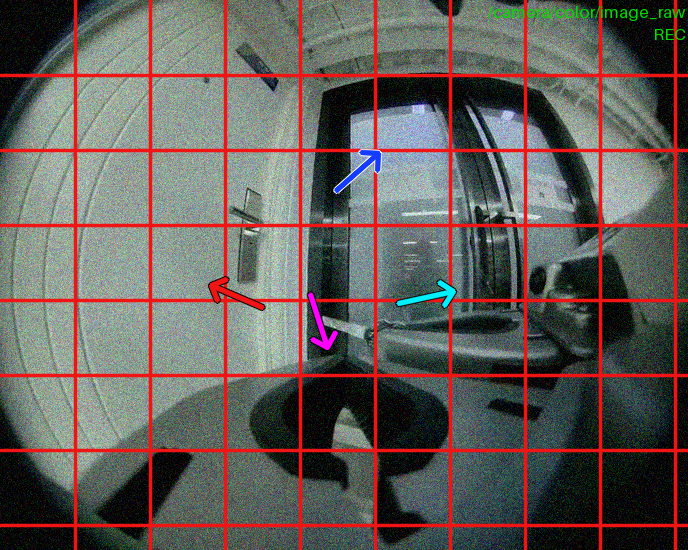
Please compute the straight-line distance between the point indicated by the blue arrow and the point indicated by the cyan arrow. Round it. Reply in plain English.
Approximately 91 cm.
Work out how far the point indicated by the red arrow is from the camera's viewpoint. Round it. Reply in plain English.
The depth is 38 cm.
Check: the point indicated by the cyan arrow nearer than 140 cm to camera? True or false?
True
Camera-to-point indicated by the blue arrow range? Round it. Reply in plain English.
Its depth is about 85 cm.
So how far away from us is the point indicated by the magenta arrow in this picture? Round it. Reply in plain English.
85 cm or so.
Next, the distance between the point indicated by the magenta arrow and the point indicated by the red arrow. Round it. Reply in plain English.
That's roughly 66 cm.
